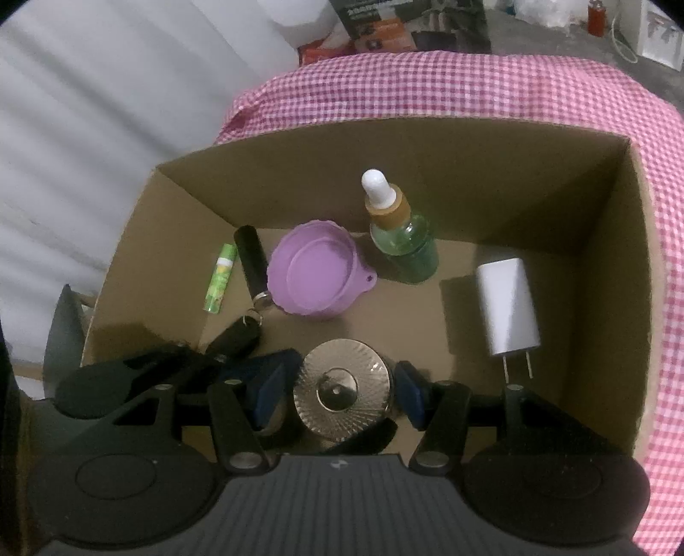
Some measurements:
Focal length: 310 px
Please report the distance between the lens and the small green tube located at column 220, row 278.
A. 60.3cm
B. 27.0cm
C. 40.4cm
B. 27.0cm
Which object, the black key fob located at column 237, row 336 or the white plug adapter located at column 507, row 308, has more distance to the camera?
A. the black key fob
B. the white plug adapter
A. the black key fob
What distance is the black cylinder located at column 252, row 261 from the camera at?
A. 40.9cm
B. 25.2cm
B. 25.2cm
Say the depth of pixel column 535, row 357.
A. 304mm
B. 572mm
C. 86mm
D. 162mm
D. 162mm
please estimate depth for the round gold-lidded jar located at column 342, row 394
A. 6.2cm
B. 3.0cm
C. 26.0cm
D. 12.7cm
D. 12.7cm
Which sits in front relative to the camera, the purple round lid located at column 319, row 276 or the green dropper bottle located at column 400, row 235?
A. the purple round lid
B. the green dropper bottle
B. the green dropper bottle
